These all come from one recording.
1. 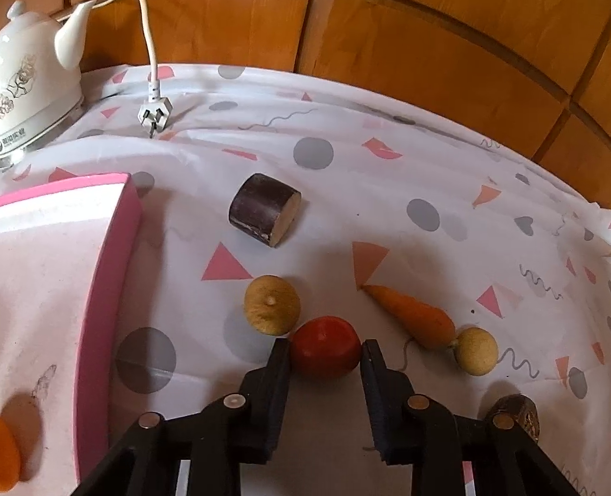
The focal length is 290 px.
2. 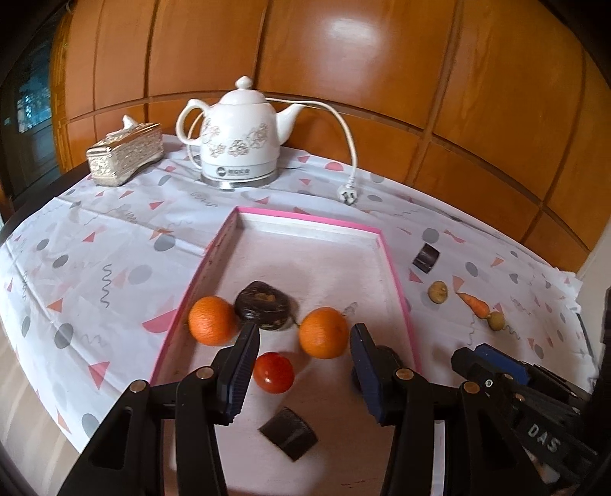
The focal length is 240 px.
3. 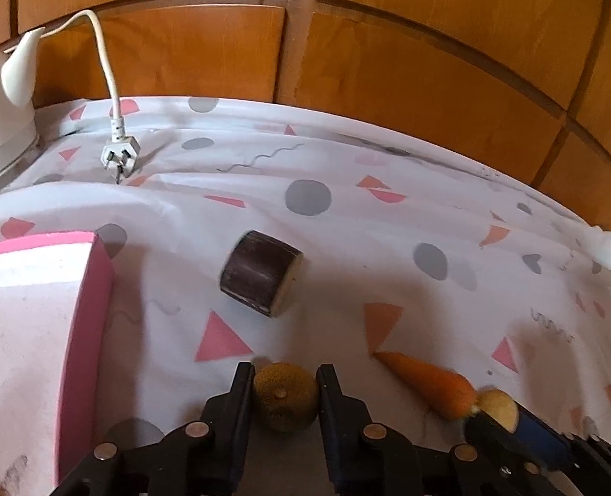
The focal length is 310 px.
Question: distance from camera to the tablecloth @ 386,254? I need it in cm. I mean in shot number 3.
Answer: 19.9

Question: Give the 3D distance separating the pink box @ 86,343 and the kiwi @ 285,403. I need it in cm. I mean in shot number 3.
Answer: 8.1

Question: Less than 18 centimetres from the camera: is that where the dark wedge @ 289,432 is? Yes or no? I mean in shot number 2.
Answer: Yes.

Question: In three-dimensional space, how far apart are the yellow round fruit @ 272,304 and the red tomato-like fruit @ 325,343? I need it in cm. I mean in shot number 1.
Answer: 2.7

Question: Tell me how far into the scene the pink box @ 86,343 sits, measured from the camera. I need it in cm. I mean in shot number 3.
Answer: 9.1

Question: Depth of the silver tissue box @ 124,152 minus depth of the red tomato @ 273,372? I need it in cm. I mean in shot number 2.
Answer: 19.0

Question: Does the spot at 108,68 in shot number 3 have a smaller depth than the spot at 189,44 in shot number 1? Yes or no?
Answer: Yes.

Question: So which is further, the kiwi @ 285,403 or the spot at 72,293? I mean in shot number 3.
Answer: spot at 72,293

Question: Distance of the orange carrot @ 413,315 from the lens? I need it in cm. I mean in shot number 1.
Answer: 14.1

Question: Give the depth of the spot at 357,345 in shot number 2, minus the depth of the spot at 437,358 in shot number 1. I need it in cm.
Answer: -3.5

